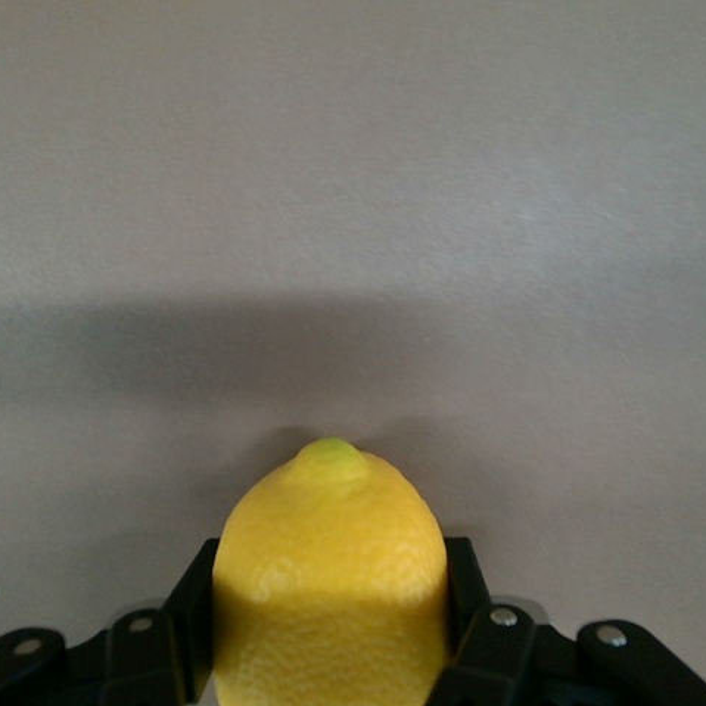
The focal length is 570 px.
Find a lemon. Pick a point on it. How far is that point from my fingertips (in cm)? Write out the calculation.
Where the fingertips would meet: at (337, 563), depth ≈ 16.4 cm
Lemon: at (330, 563), depth ≈ 12.2 cm
Ahead = object depth − fingertip depth = 12.2 − 16.4 = -4.2 cm
Right of the fingertips ≈ 0.1 cm
Down from the fingertips ≈ -1.5 cm
Total distance = √(ahead² + right² + down²) = √((-4.2)² + 0.1² + (-1.5)²) = 4.5 cm
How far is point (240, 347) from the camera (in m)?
0.166
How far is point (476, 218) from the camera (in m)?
0.163
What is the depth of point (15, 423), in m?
0.168
